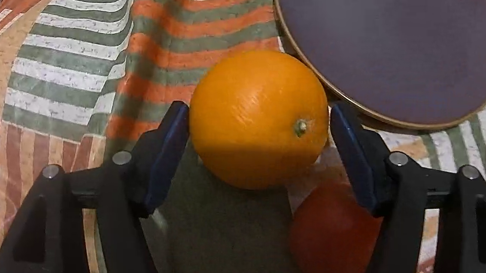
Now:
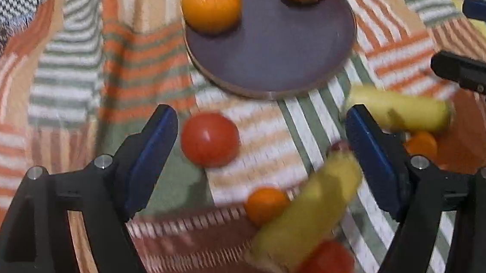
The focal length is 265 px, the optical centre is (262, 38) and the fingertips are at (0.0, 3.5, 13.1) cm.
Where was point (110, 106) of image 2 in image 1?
[135, 109]
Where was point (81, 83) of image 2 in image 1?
[90, 64]
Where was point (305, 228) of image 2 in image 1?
out of view
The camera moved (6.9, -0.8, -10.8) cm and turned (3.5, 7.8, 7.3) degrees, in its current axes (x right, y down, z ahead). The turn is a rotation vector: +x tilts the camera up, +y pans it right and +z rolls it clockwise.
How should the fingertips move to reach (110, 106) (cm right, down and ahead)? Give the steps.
Match in image 1: (135, 109)
Lens distortion: large, but it has little effect on this depth
Corrected for the turn = (135, 109) rotated by (-3.5, -7.8, -7.3) degrees = (96, 153)
Shift in y = 153 − 106 = 47 px
Pixels from centre = 153 − 38 = 115 px
Depth = (focal length × move down − pixels from centre × move ahead) / shift = (265 × (-0.8) − 115 × (-10.8)) / 47 = (-212 − (-1242)) / 47 = 1030 / 47 = 21.9 cm
Right of the camera ≈ -14.6 cm
Down from the camera ≈ 6.5 cm
From the fingertips = (right, down, depth) − fingertips = (-14.6, 6.5, 21.9) − (0.0, 3.5, 13.1) = (-14.6, 3.0, 8.8) cm
Would closing now pinch that exact spot? no
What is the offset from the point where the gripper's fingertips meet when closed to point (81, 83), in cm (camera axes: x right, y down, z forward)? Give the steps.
Match in image 1: (90, 64)
Lens distortion: too large to triangulate
Depth by eye ≈ 24.6 cm
Right of the camera ≈ -20.5 cm
Down from the camera ≈ 5.1 cm
From the fingertips = (right, down, depth) − fingertips = (-20.5, 5.1, 24.6) − (0.0, 3.5, 13.1) = (-20.5, 1.6, 11.5) cm
Would closing now pinch that exact spot? no
